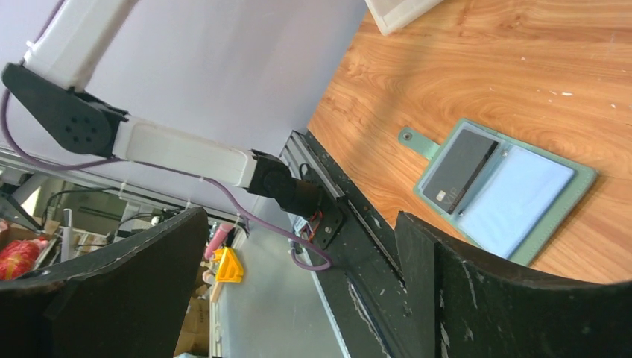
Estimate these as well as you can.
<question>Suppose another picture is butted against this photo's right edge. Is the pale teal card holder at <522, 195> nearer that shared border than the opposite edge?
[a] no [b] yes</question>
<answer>b</answer>
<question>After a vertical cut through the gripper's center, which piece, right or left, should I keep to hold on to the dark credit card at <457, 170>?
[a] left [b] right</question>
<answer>b</answer>
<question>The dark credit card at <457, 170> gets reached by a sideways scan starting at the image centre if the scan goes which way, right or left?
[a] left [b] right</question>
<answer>b</answer>
